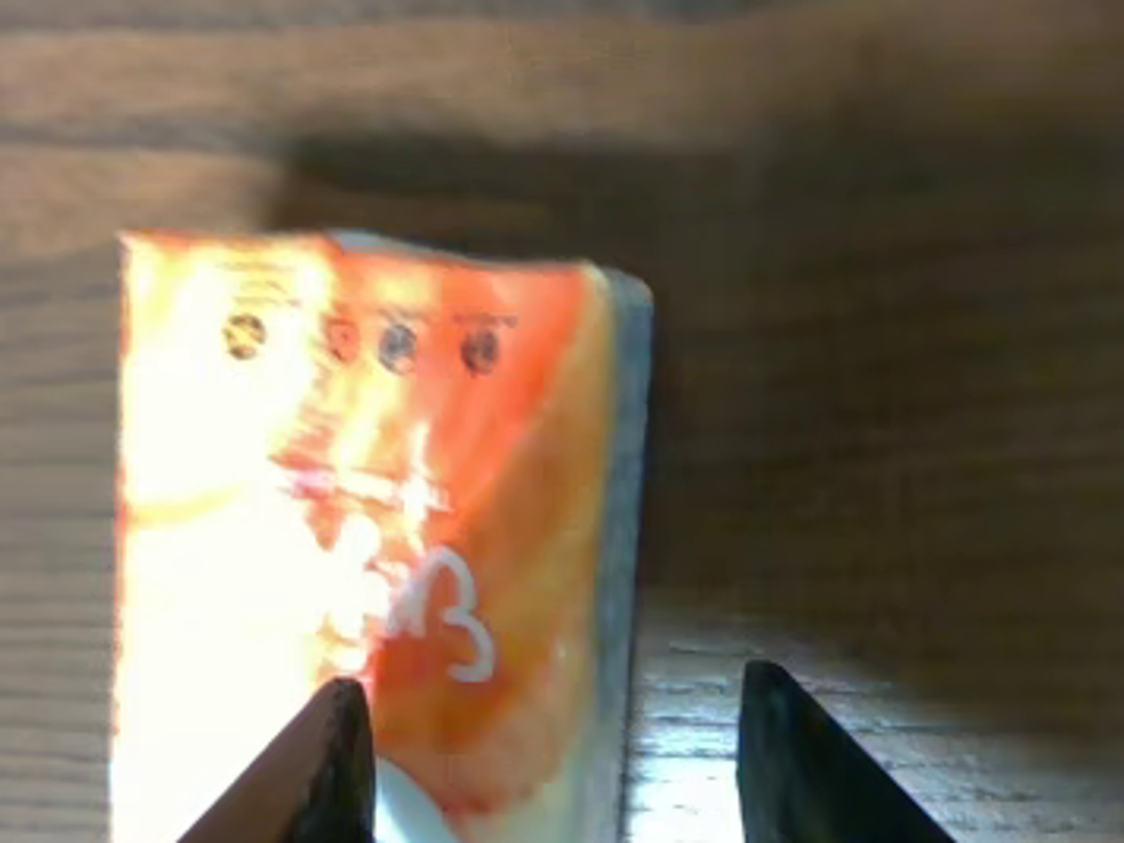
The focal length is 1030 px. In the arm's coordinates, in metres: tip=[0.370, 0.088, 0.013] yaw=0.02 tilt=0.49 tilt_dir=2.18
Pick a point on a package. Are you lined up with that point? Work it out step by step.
Package: at (386, 393)
Spot straight below the gripper: (537, 755)
Gap right in the picture: about -0.013 m
Gap up in the picture: about 0.034 m
Picture right, in the arm's axes = (cos(yaw), sin(yaw)) = (cos(0.02), sin(0.02)) = (1.000, 0.020)
Picture up, in the arm's axes = (-sin(yaw), cos(yaw)) = (-0.020, 1.000)
Move = gap right * picture right + gap up * picture up = -0.013 * (1.000, 0.020) + 0.034 * (-0.020, 1.000) = (-0.014, 0.034) m
New position = tip + move = (0.370, 0.088) + (-0.014, 0.034) = (0.356, 0.122) m
Distance to move = sqrt((-0.014)^2 + 0.034^2) = 0.037 m
Lined up (within 0.02 m)? 0.037 >= 0.02, so no
